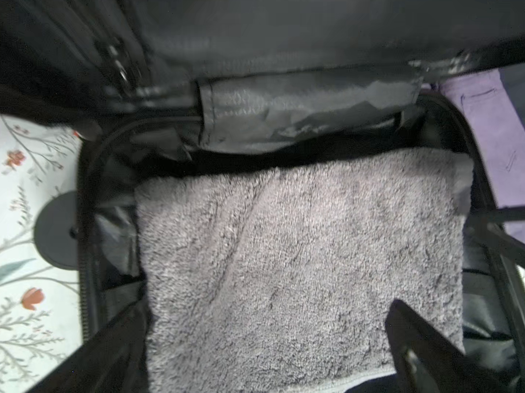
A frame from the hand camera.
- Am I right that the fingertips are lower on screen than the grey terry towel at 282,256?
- Yes.
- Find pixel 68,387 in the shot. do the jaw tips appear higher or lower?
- The jaw tips are higher in the shot.
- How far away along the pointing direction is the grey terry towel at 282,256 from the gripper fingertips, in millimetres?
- Around 102mm forward.
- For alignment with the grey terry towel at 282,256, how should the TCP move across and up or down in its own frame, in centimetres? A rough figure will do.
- Move the gripper 2cm to the right and 7cm down.
